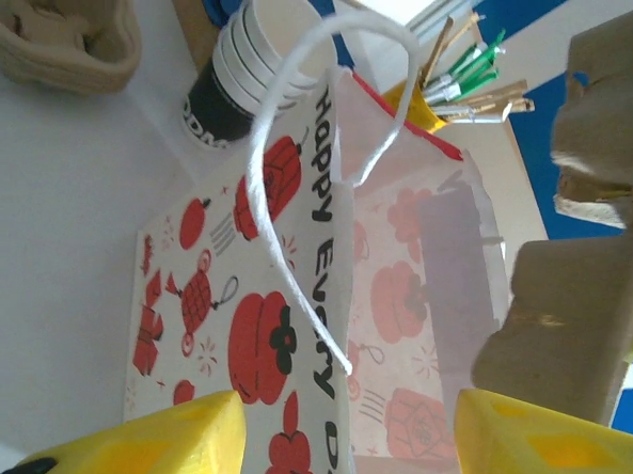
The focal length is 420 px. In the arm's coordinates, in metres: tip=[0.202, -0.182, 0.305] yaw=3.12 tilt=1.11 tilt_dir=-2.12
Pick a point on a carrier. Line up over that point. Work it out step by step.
Carrier: pixel (581, 310)
Spot straight below the gripper: (47, 438)
Gap right in the image ≈ 0.071 m
Gap up in the image ≈ 0.031 m
Image right, in the arm's axes = (cos(yaw), sin(yaw)) = (cos(3.12), sin(3.12)) = (-1.000, 0.022)
Image up, in the arm's axes = (-sin(yaw), cos(yaw)) = (-0.022, -1.000)
Move = gap right × image right + gap up × image up = 0.071 × (-1.000, 0.022) + 0.031 × (-0.022, -1.000) = (-0.072, -0.029) m
New position = tip + move = (0.202, -0.182) + (-0.072, -0.029) = (0.130, -0.211) m
Distance to move = √((-0.072)² + (-0.029)²) = 0.078 m
Lined up to begin with (within 0.02 m)? 0.078 ≥ 0.02, so no
